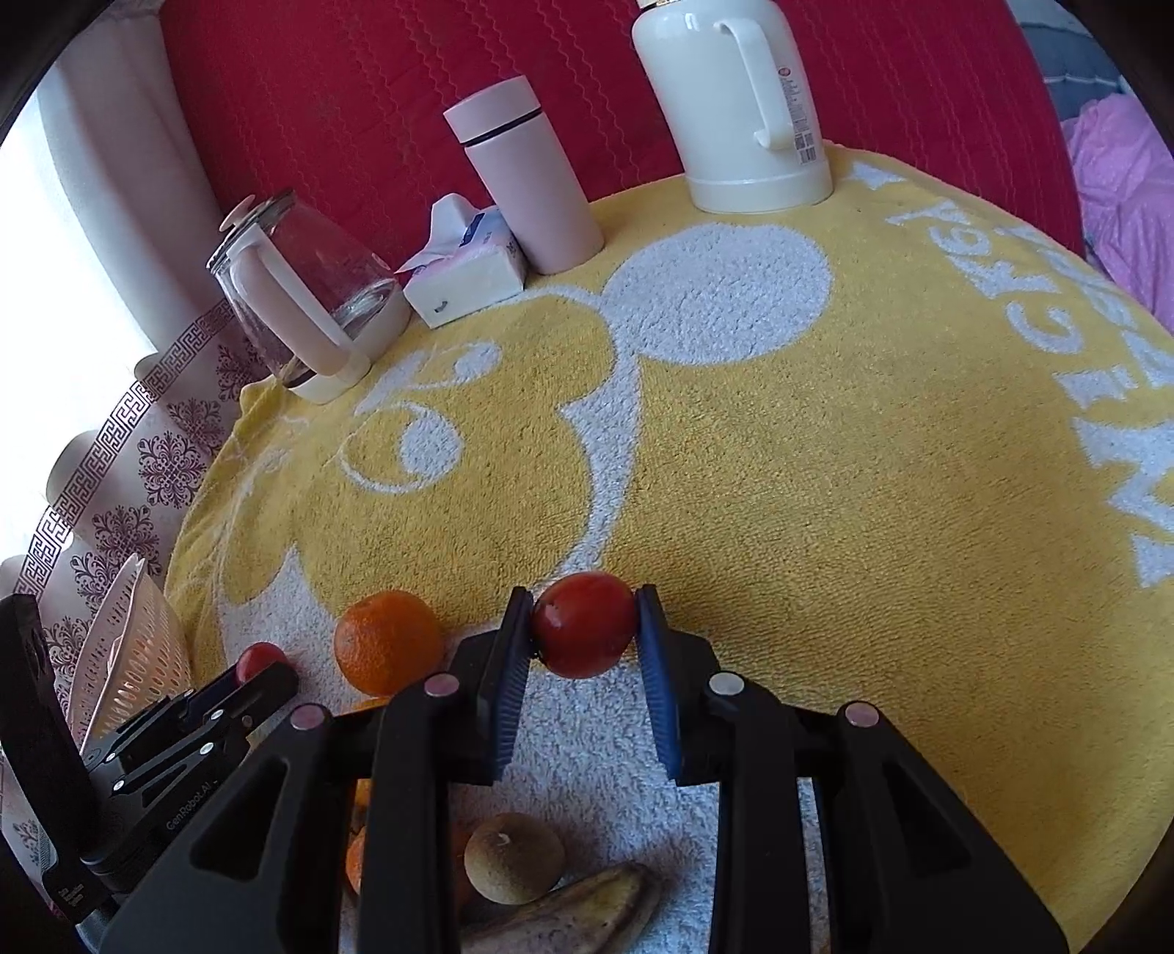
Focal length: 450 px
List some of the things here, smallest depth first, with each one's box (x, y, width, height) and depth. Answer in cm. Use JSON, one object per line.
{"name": "orange fruit", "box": [333, 590, 111, 106], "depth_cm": 12.8}
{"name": "pink tumbler", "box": [444, 76, 160, 198], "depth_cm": 23.3}
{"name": "glass kettle", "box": [207, 189, 204, 215], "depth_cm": 28.5}
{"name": "tissue pack", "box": [404, 208, 124, 120], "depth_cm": 30.5}

